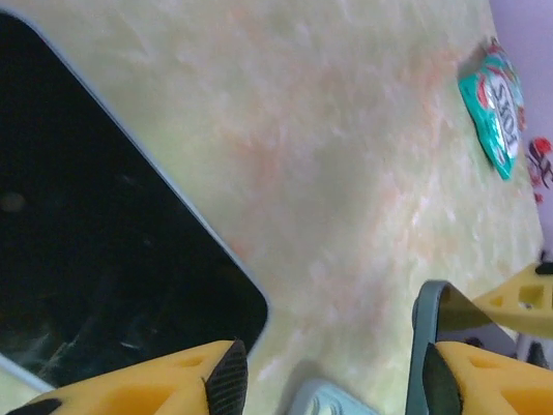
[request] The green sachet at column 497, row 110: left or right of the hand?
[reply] right
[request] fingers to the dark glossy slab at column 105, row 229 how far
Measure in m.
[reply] 0.086 metres
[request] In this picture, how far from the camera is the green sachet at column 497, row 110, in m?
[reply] 0.452 metres
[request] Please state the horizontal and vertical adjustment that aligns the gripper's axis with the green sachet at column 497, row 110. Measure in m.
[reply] 0.177 metres right, 0.053 metres down
